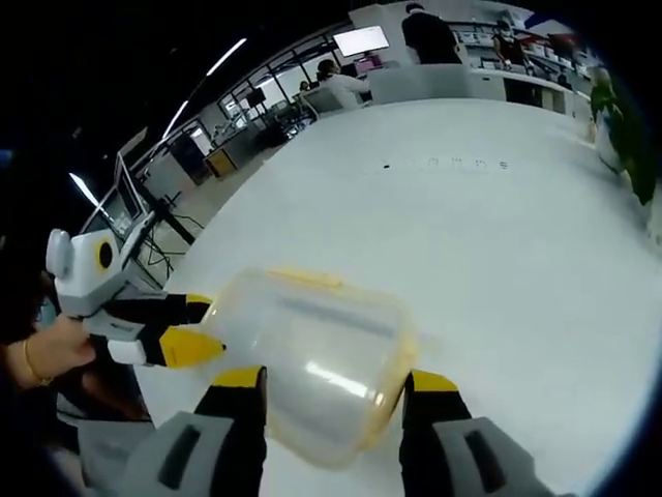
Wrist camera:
How far is the spot at (498, 329) from me, looking through this camera? 5.5 inches
is the camera less than 90 inches away from the spot at (295, 110) nope
As seen in the photo, which lies farther from the camera: the spot at (298, 313) or the spot at (504, 354)? the spot at (298, 313)
Give me the range from the camera to the spot at (356, 354). 6.6 inches
Which sits in front relative to the camera, the spot at (494, 383) or the spot at (207, 111)? the spot at (494, 383)
I need the actual distance from the spot at (504, 354) to the spot at (298, 313), not the on-screen one. 7.4 inches
Estimate the distance that separates the spot at (498, 329) and the spot at (295, 110). 218.8 inches
